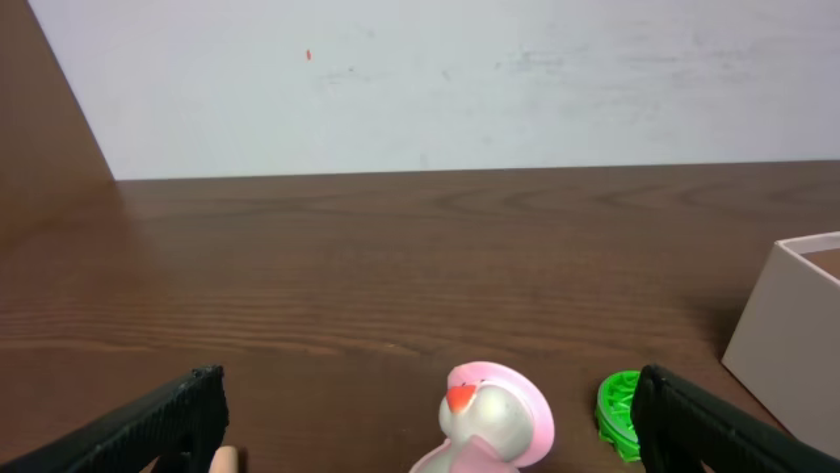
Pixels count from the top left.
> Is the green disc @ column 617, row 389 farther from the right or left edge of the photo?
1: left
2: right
1
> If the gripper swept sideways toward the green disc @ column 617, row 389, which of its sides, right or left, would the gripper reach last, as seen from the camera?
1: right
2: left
1
